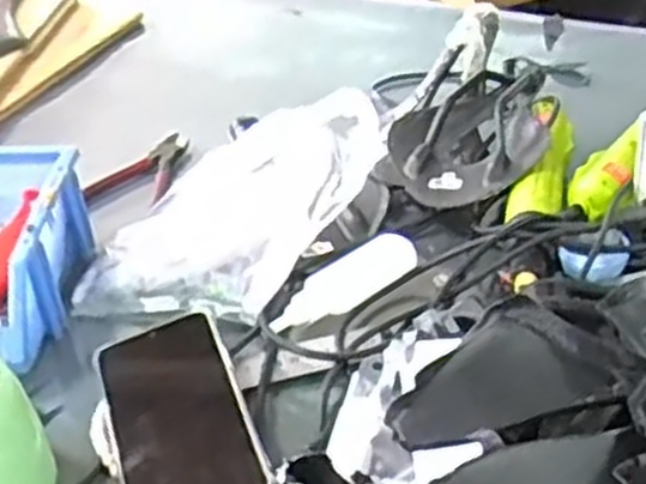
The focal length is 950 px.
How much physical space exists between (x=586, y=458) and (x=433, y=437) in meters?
0.078

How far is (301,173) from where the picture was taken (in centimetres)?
63.4

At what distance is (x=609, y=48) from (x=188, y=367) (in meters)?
0.630

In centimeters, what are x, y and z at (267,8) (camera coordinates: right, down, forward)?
(-6.1, -26.5, 111.2)

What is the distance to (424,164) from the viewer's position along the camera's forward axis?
73.9 centimetres

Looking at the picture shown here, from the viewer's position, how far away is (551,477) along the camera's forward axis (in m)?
0.449

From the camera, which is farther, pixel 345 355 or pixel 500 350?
pixel 345 355

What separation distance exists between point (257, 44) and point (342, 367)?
55.2cm

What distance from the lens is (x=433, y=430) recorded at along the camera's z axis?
1.536 feet

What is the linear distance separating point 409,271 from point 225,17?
1.806ft

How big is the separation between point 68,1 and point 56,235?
492 millimetres

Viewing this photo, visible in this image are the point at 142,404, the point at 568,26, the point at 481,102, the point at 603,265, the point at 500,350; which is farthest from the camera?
the point at 568,26

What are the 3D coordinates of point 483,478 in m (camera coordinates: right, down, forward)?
(0.076, 0.112, 0.440)

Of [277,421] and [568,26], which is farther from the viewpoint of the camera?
[568,26]

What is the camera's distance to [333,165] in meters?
0.620

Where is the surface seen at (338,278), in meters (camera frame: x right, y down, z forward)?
(0.011, 0.026, 0.661)

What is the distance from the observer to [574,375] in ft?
1.654

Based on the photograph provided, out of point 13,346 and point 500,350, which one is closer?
point 500,350

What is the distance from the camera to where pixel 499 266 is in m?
0.670

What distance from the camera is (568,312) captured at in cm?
55.6

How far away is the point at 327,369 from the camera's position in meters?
0.593

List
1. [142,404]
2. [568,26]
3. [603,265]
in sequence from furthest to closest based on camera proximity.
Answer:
1. [568,26]
2. [603,265]
3. [142,404]

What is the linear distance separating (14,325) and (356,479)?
242mm
